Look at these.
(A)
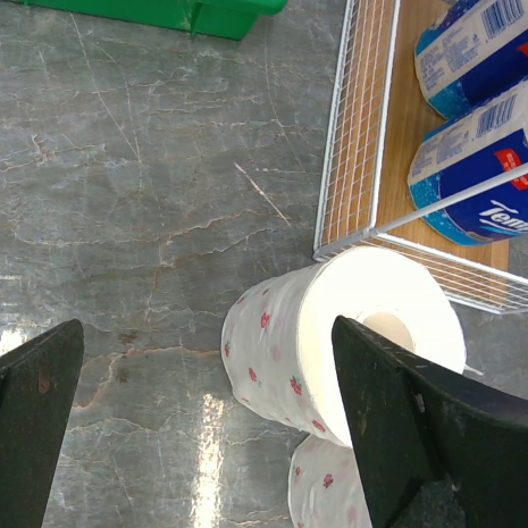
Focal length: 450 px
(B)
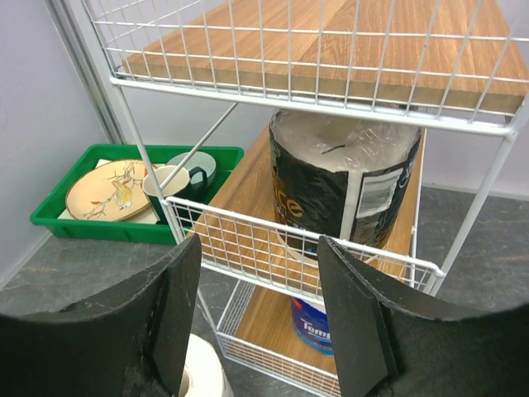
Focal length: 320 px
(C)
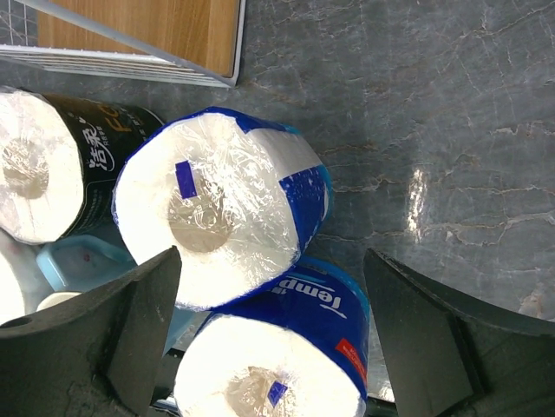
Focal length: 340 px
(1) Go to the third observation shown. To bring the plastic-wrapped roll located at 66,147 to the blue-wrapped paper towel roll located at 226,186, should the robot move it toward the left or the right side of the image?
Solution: right
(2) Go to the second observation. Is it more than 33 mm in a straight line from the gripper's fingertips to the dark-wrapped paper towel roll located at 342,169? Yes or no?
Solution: Yes
